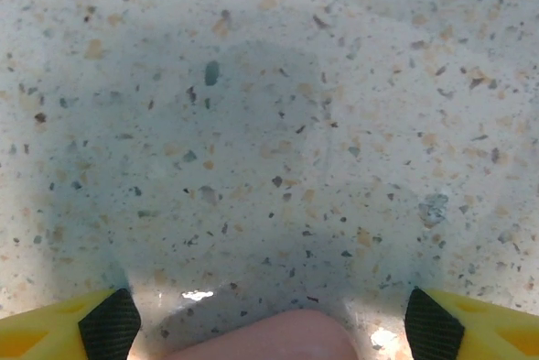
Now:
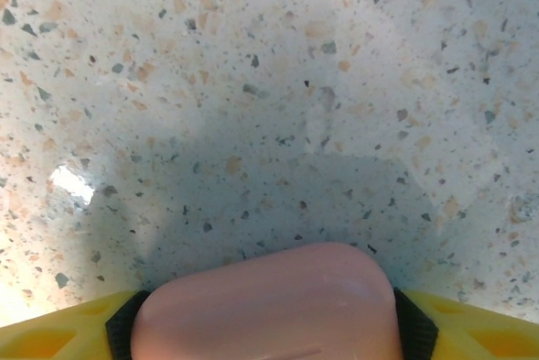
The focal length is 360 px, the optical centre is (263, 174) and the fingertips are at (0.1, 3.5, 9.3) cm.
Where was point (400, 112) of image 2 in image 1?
[275, 180]
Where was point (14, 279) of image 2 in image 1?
out of view
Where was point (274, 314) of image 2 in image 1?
out of view
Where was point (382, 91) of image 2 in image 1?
[250, 170]
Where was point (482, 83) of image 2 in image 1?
[332, 128]
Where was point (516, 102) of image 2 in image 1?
[370, 130]
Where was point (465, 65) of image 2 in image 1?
[309, 121]
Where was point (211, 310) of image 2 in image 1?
out of view
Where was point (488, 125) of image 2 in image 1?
[357, 158]
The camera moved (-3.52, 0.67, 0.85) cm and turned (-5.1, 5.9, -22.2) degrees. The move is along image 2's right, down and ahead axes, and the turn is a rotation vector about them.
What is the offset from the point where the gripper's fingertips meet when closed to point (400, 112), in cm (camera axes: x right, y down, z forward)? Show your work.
Match in image 1: (275, 180)
Lens distortion: small
Without the rotation = (275, 180) rotated by (5.1, -5.9, 22.2) degrees = (242, 146)
Shift in x = 242 - 400 = -158 px
Pixels from centre = 242 - 263 = -21 px
Depth = (focal length * move right - pixels from centre * move ahead) / shift = (360 * (-3.52) - (-21) * 0.85) / (-158) = (-1267.2 - (-17.85)) / (-158) = -1249.35 / (-158) = 7.9 cm
Right of the camera = (x - centre x) * depth / focal length = (400 - 263) * 7.9 / 360 = 3.0 cm
Down from the camera = (y - centre y) * depth / focal length = (112 - 174) * 7.9 / 360 = -1.4 cm
Offset = (right, down, depth) - fingertips = (3.0, -1.4, 7.9) - (0.1, 3.5, 9.3) = (2.9, -4.9, -1.4) cm
Between the fingers? no
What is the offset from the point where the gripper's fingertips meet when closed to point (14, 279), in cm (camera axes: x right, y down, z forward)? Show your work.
Match in image 1: out of view, so can't triangulate
Depth by eye ~ 9.0 cm
Right of the camera = (x - centre x) * depth / focal length = (14 - 263) * 9.0 / 360 = -6.2 cm
Down from the camera = (y - centre y) * depth / focal length = (279 - 174) * 9.0 / 360 = 2.6 cm
Offset = (right, down, depth) - fingertips = (-6.2, 2.6, 9.0) - (0.1, 3.5, 9.3) = (-6.3, -0.9, -0.3) cm
Between the fingers? no
